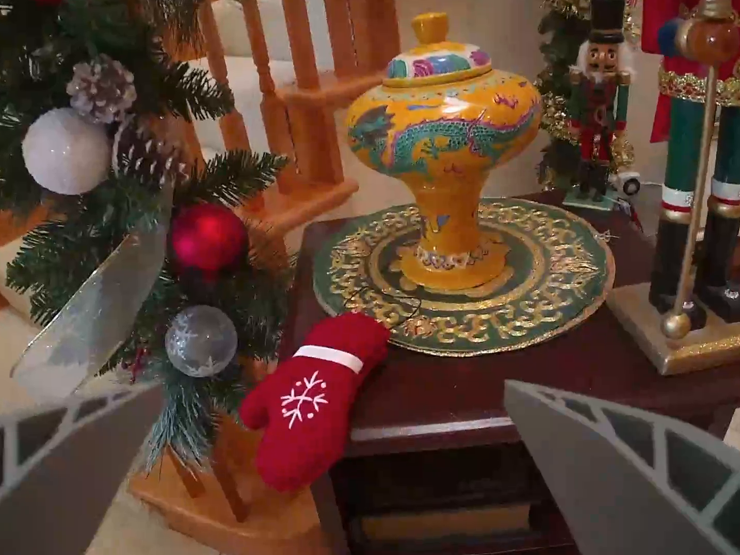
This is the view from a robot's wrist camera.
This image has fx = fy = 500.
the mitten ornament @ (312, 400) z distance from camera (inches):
11.7
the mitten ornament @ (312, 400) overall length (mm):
122
